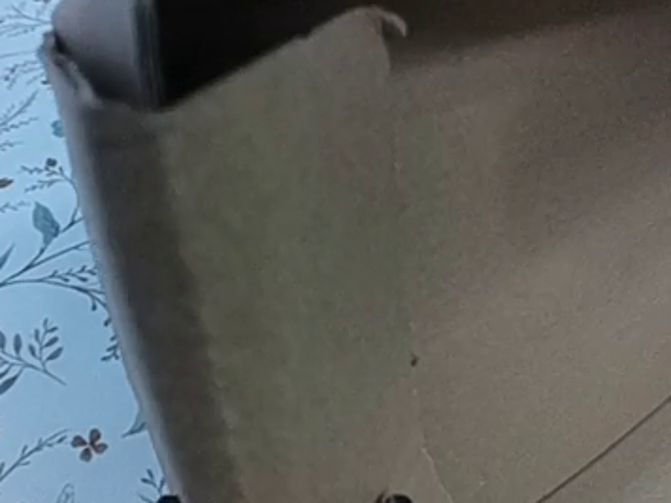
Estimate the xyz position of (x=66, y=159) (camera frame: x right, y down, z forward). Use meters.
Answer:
(-0.139, -0.047, 0.310)

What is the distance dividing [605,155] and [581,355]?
0.208 feet

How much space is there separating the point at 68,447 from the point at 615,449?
0.200 meters

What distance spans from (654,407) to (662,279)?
0.245 ft

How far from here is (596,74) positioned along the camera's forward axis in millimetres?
127

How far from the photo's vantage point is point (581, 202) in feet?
0.473

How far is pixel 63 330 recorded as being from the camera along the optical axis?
240 mm

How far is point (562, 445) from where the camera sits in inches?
7.67

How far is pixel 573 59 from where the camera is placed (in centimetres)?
12.1

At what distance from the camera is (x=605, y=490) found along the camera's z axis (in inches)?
8.31

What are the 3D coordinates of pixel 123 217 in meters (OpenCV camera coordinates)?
(-0.016, -0.002, 0.047)

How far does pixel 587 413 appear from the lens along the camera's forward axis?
19.5cm

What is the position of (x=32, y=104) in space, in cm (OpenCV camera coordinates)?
(-17.5, -8.4, 33.7)

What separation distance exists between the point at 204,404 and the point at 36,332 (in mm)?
213

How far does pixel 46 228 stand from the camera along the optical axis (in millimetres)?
275

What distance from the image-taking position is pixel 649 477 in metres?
0.215
